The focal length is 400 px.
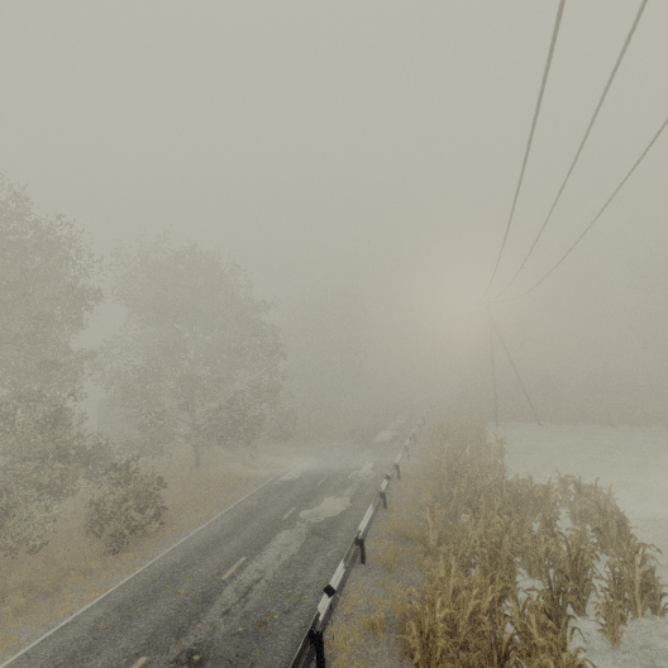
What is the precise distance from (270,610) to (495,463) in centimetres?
1648

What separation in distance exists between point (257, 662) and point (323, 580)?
12.2ft

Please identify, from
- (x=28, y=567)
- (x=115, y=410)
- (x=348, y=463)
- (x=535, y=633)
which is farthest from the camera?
(x=115, y=410)

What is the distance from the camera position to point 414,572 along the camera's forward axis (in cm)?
1343

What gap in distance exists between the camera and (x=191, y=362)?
3094cm

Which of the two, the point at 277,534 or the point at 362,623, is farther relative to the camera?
the point at 277,534

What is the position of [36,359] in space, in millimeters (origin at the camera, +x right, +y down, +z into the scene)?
(-15907, 1377, 21409)

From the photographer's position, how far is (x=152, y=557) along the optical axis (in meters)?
16.0

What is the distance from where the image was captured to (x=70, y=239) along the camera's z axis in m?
18.4

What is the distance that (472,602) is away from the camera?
994cm

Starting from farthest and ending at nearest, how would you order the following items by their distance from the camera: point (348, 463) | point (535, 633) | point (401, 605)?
point (348, 463) > point (401, 605) > point (535, 633)

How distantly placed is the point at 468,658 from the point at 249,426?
20448mm

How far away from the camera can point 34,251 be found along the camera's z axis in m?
17.1

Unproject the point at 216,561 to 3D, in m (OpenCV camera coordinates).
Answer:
(-4.16, 8.02, 14.68)

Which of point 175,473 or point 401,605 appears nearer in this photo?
point 401,605

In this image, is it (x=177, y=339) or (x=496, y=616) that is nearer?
(x=496, y=616)

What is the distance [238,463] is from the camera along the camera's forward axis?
1164 inches

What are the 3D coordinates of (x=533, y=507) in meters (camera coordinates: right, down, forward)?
(7.69, 6.72, 16.17)

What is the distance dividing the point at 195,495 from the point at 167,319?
40.5 feet

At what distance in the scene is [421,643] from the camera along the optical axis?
26.2 feet
